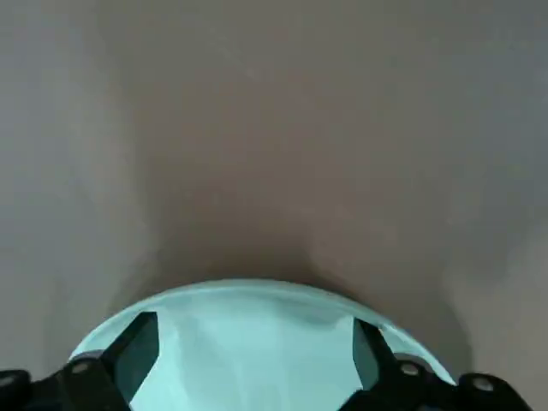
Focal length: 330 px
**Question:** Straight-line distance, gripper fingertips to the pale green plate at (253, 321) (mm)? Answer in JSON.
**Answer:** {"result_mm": 5}

